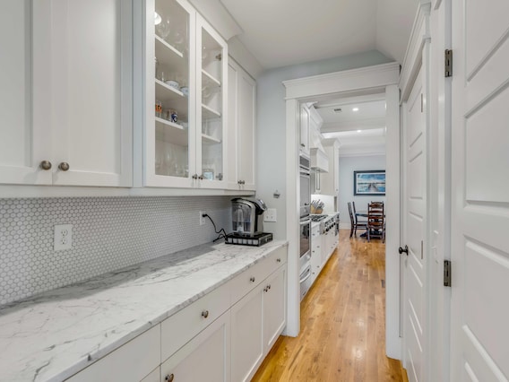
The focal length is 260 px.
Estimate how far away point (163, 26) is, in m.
1.39
